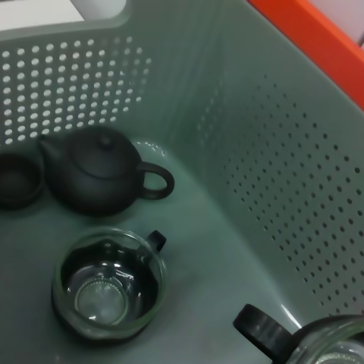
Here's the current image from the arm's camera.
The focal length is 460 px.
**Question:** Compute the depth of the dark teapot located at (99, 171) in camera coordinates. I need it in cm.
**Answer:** Depth: 35.2 centimetres.

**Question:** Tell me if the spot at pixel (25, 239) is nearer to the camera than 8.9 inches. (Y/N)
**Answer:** N

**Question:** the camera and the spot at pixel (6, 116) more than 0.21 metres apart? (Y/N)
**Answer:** Y

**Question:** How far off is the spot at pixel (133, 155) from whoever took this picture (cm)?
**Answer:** It's roughly 37.4 centimetres from the lens.

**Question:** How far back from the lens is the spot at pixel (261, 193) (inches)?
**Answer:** About 14.8 inches.

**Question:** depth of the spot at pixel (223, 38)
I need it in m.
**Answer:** Depth: 0.354 metres.

